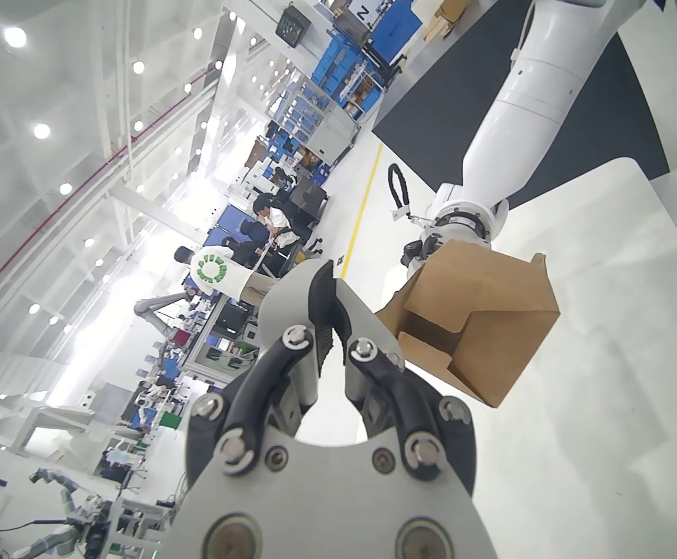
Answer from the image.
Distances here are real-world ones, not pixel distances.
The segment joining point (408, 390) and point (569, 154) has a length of 107.6 centimetres.
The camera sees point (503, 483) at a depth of 32.8 centimetres.
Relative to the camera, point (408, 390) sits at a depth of 7.4 centimetres.
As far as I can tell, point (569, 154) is 73.6 centimetres from the camera.
